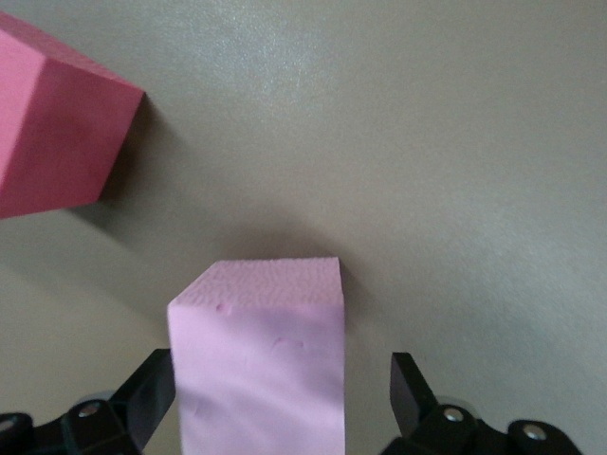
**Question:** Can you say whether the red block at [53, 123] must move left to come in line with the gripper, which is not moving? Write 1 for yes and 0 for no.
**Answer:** 0

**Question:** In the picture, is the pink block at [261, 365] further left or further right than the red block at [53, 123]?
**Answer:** Right

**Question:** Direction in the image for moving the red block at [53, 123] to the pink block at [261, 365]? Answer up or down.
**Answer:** Down

